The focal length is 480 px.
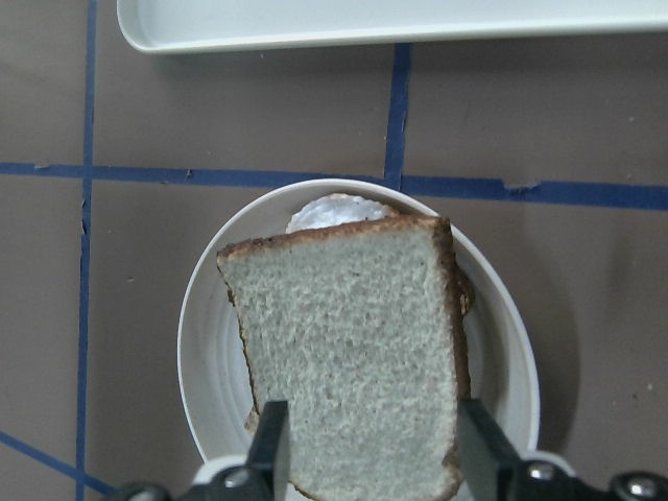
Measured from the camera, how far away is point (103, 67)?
0.34 m

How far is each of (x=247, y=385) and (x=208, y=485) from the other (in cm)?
18.6

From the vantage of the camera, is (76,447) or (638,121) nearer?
(638,121)

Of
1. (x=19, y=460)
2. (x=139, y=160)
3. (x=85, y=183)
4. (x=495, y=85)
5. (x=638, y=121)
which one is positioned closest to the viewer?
(x=638, y=121)

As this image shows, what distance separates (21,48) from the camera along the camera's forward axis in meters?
0.38

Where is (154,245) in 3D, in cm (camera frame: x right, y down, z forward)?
(-12.5, -0.1, 32.5)

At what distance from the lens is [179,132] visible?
0.31 meters

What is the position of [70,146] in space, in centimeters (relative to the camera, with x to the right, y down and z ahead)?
(-20.2, -7.5, 36.0)

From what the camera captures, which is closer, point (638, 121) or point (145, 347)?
point (638, 121)

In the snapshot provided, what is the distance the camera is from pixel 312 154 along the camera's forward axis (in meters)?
0.27

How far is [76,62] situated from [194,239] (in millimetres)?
170

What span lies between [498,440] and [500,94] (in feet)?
0.51

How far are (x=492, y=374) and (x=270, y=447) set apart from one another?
13.3cm

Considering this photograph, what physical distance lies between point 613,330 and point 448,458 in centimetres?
9.0

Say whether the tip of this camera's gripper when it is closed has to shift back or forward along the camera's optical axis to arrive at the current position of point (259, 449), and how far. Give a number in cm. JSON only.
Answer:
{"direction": "back", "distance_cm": 3.6}

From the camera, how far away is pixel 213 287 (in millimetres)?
279

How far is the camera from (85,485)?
0.38 meters

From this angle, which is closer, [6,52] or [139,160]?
[139,160]

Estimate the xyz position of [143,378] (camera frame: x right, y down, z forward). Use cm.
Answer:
(-13.8, 9.2, 33.8)

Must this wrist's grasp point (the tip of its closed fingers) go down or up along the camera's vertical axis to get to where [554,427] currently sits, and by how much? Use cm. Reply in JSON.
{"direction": "down", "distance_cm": 2.1}

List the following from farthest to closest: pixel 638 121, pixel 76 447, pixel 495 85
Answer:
pixel 76 447 > pixel 495 85 > pixel 638 121

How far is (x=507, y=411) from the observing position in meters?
0.21

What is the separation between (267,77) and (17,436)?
15.00 inches

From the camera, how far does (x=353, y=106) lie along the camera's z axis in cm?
25.3

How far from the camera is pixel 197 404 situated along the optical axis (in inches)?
11.18

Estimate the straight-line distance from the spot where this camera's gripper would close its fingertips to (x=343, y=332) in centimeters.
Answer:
5.6

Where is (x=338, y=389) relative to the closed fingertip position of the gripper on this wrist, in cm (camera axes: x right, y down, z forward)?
(-1.2, 0.4, 5.7)
